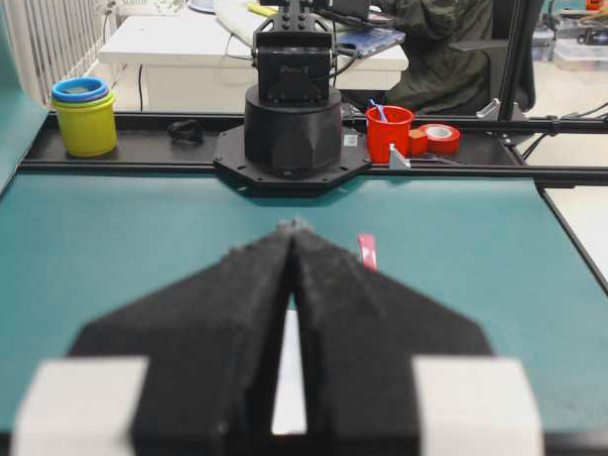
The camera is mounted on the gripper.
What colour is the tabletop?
The tabletop is teal green.

Distance to the point at (x=373, y=75) exceeds distance to the point at (x=494, y=236) by how much?
28.2 in

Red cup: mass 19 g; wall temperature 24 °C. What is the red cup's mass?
The red cup's mass is 19 g.

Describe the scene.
A robot arm's black base stands at the back of a teal work surface, with cups and a roll of tape along the rail beside it. A dark gripper with pale tips reaches in from the bottom, over a white strip and near a small pink object. Behind the table there is a white desk and a dark chair with clothing on it.

Which is at a greater distance from the camera, the yellow cup at (x=83, y=118) or the point at (x=26, y=323)?
the yellow cup at (x=83, y=118)

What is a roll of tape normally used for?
It is normally used for sticking, sealing or binding things together.

which is deeper the spot at (x=366, y=252) or the red cup at (x=388, y=134)
the red cup

Which sits in front relative to the camera, the point at (x=362, y=150) or the point at (x=59, y=402)?
the point at (x=59, y=402)

